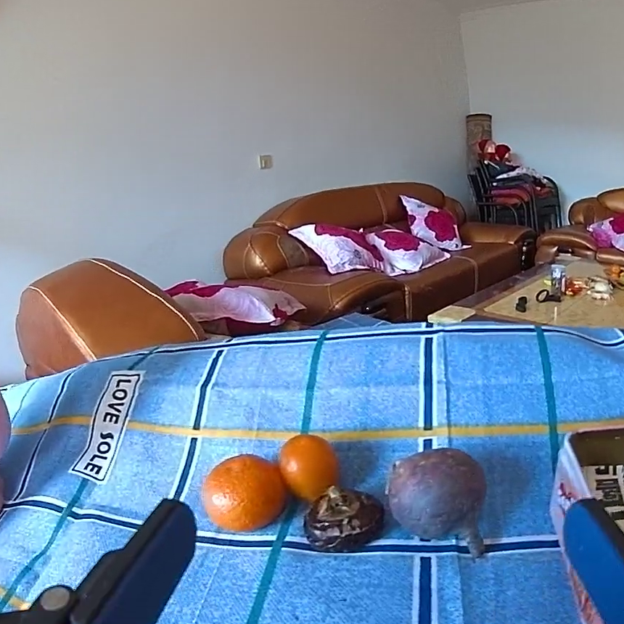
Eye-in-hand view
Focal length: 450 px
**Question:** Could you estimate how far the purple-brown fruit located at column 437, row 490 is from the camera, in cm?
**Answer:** 20.1

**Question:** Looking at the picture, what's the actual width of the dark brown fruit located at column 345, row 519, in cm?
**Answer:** 4.1

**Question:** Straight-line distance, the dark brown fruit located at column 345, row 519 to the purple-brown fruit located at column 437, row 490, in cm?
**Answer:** 4.9

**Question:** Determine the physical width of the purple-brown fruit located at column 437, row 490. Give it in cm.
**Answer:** 4.7

